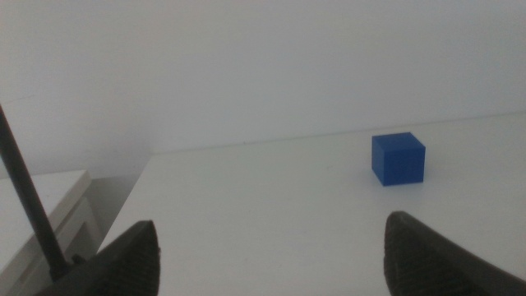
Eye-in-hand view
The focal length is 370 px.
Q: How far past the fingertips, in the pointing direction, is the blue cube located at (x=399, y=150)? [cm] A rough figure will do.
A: 33 cm
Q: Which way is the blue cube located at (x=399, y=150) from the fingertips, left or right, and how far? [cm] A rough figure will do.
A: right 16 cm
